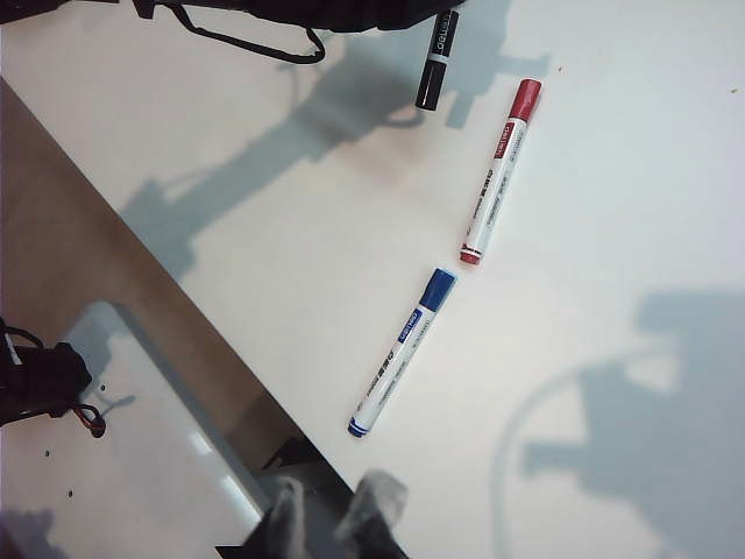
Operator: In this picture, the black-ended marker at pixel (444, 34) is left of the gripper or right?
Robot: Right.
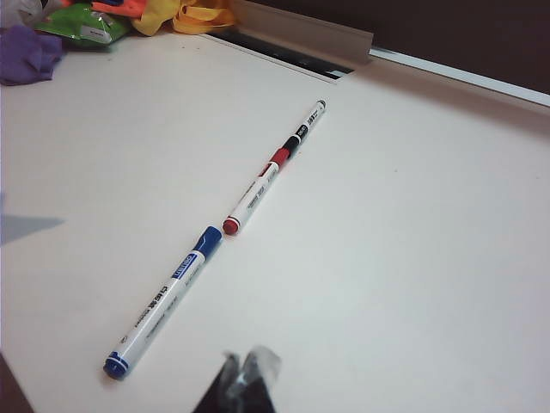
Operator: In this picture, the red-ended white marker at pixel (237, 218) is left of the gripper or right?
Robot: Left.
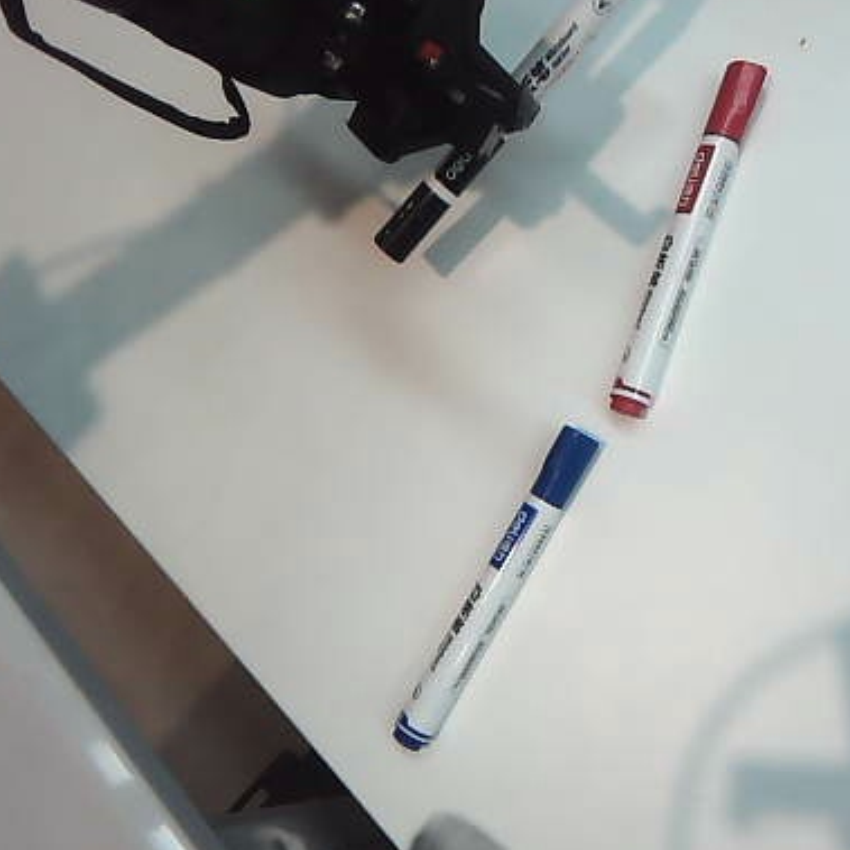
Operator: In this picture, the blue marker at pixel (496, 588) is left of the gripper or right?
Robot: Right.
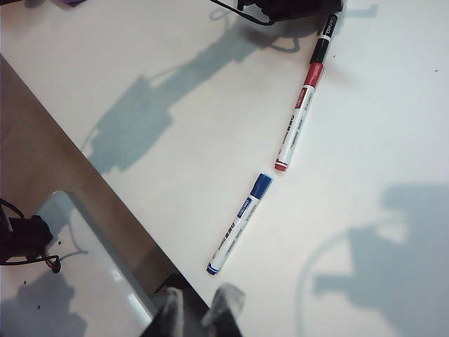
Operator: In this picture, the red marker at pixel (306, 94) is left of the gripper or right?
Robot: Right.
